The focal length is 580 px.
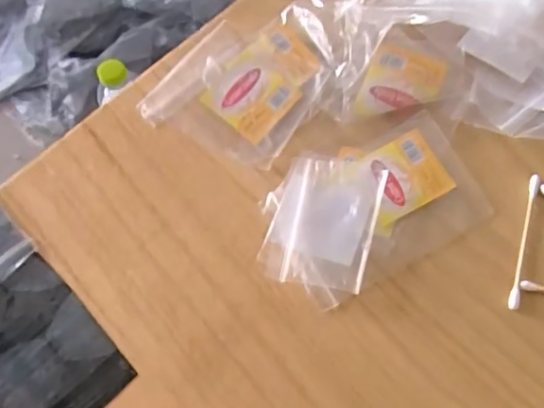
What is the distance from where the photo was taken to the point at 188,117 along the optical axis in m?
0.329

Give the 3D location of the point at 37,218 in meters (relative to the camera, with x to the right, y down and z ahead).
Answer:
(-0.119, 0.008, 0.318)

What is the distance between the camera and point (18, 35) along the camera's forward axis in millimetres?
1009

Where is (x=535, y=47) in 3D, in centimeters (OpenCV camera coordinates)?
(12.9, -7.7, 27.8)

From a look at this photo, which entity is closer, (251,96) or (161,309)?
(161,309)

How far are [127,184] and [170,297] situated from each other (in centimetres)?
6.8

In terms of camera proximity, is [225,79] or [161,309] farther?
[225,79]

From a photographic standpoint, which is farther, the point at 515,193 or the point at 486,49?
the point at 486,49

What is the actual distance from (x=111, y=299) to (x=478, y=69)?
224 mm

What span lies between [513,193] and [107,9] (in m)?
0.784

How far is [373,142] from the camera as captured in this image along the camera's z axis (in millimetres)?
306

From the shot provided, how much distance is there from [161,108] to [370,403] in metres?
0.192

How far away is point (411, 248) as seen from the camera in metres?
0.281

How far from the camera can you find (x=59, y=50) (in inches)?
37.64

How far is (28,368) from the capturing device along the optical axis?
28.5 centimetres

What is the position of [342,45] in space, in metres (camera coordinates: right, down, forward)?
(0.039, -0.085, 0.321)

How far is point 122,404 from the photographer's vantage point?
0.891 feet

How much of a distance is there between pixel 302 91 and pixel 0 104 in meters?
0.816

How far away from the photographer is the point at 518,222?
0.908 feet

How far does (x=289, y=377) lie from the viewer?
26.4 centimetres

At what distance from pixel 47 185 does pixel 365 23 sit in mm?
189
